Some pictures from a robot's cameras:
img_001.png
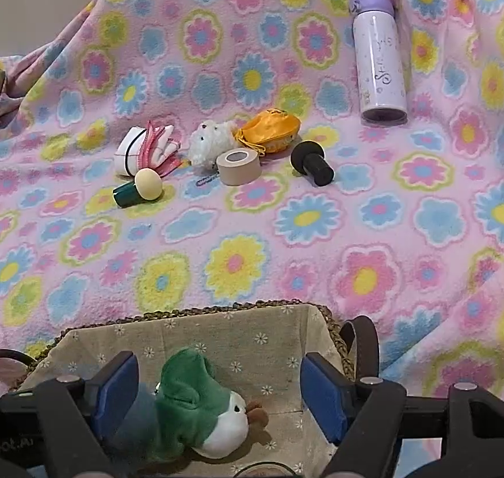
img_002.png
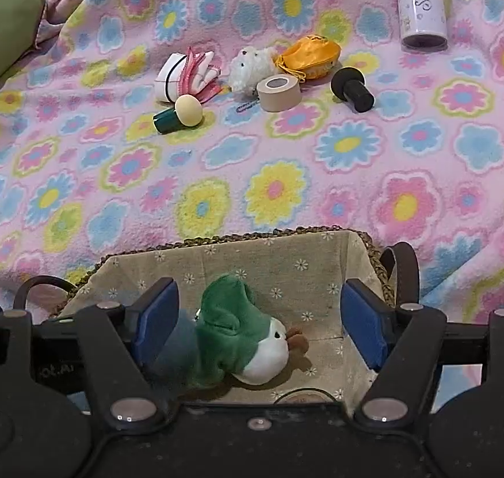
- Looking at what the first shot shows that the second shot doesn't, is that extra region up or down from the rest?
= up
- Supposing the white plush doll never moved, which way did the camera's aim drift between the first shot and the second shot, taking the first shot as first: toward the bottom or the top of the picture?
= the bottom
